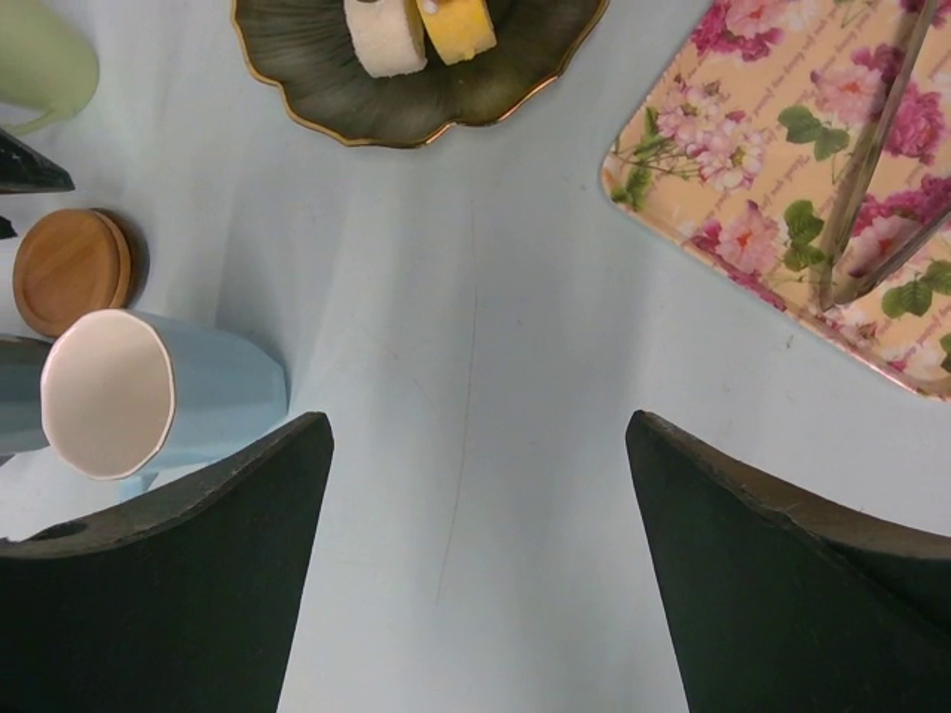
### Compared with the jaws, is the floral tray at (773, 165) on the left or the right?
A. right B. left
A.

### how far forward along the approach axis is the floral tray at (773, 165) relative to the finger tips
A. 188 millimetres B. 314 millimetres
A.

